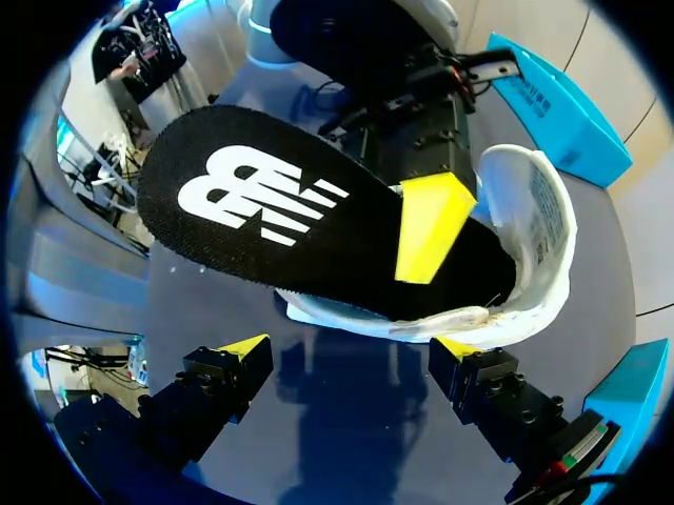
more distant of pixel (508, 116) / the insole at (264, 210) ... Pixel (508, 116)
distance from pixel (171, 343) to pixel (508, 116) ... 667mm
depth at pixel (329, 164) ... 67mm
